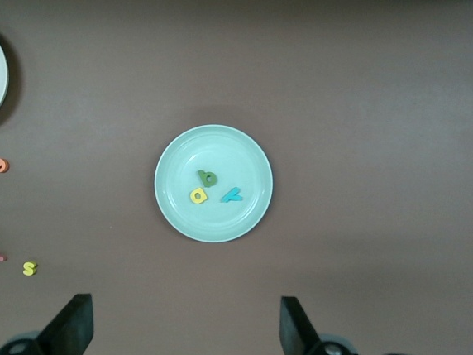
Give me the side offset to the green plate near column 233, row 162, measured from the fingertips. A rough figure will do.
Answer: right by 54mm
To line the tool tip up with the green plate, do you move up or down in the image?
Answer: up
If we only count the gripper's forward direction, how far is the green plate from the fingertips? A rough figure will do.
Answer: approx. 399mm
